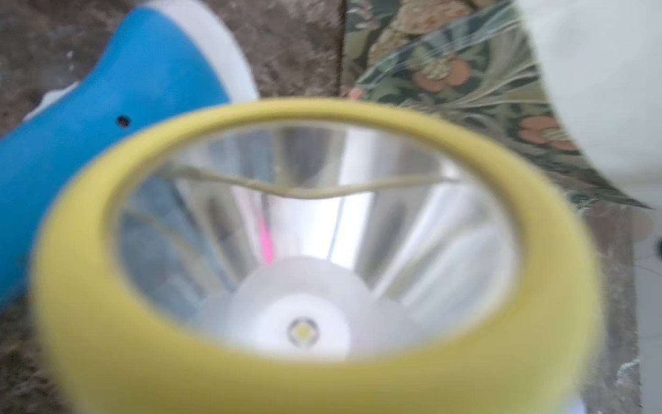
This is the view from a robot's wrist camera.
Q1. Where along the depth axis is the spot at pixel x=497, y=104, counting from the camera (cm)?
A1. It's roughly 15 cm from the lens.

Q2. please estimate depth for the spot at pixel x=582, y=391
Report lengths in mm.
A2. Looks like 351 mm.

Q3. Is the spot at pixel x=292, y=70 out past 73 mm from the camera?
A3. Yes

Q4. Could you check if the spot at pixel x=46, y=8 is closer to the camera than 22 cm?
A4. Yes

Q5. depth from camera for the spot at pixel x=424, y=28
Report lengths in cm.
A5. Roughly 17 cm from the viewpoint.

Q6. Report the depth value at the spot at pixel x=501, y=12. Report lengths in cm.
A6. About 12 cm from the camera.

